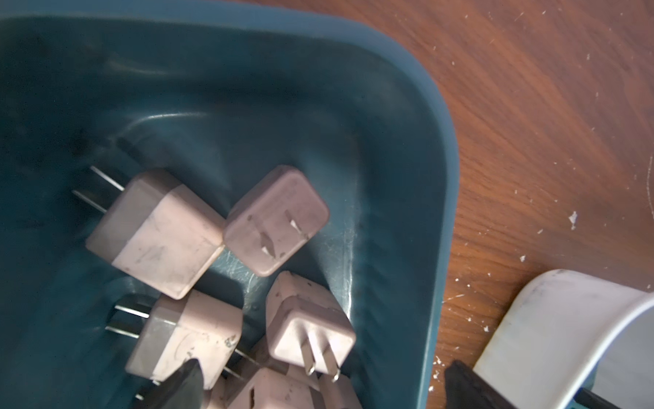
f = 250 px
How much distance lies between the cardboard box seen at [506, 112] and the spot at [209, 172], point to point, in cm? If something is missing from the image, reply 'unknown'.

unknown

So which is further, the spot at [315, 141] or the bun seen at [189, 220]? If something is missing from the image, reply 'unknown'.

unknown

